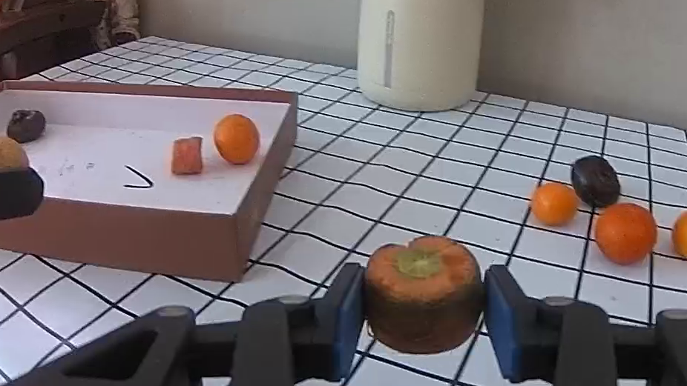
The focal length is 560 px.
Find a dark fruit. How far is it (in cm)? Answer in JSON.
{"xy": [593, 180], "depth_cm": 40.9}
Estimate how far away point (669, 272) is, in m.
0.341
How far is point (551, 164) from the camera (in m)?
0.487
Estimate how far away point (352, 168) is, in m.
0.454
